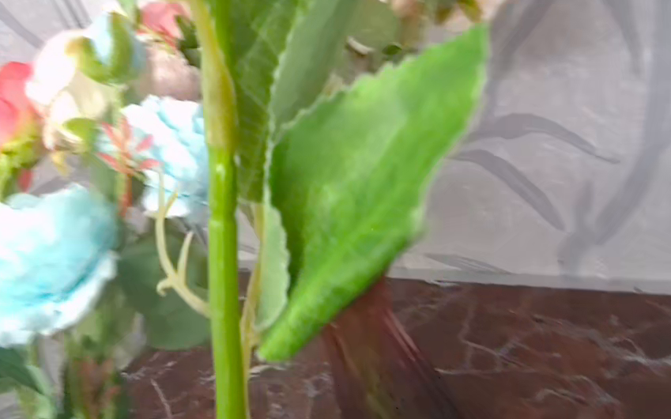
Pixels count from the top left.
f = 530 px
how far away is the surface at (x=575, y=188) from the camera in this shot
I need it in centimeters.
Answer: 62.2 cm
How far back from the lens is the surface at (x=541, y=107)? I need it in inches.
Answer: 23.1 in
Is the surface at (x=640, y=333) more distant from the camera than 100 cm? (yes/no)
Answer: No
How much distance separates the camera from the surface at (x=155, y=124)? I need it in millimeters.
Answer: 221 mm
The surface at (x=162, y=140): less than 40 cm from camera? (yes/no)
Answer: Yes
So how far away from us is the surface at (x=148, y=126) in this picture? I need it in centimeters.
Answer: 22.2 cm
